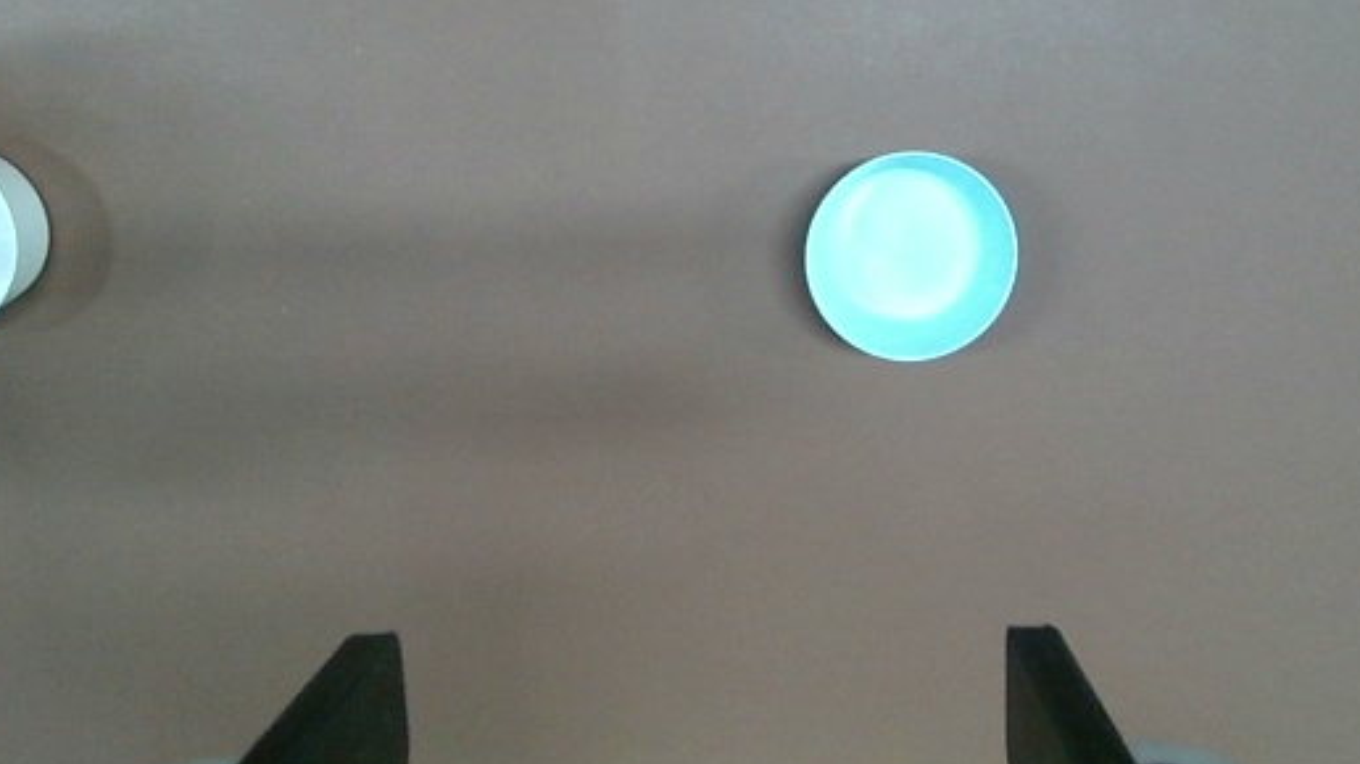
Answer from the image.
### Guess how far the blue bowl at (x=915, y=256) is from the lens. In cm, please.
60.7 cm, roughly.

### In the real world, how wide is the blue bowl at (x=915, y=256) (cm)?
I'd say 12.1 cm.

